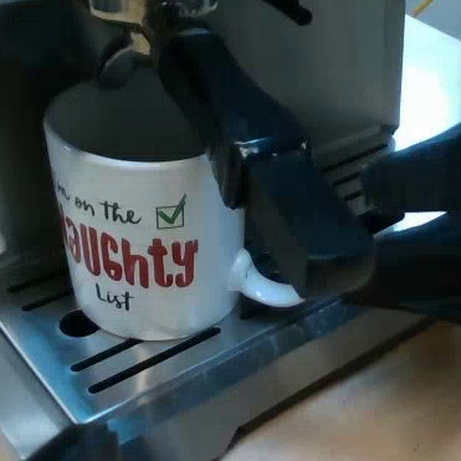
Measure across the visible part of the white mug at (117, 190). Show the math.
Actual size ≈ 11.5 cm
Edges: (58, 97), (206, 327)
Apparent size = √((206 − 58)² + (327 − 97)²) = 274 px
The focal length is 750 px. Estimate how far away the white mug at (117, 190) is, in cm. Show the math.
Distance from the camera = focal length × actual size / apparent size = 750 × 11.5 / 274 = 31.5 cm
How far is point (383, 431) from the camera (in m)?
0.389
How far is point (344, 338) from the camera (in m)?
0.379
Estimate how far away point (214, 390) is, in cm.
33.3
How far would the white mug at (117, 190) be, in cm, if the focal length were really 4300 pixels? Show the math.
Distance from the camera = focal length × actual size / apparent size = 4300 × 11.5 / 274 = 180.5 cm
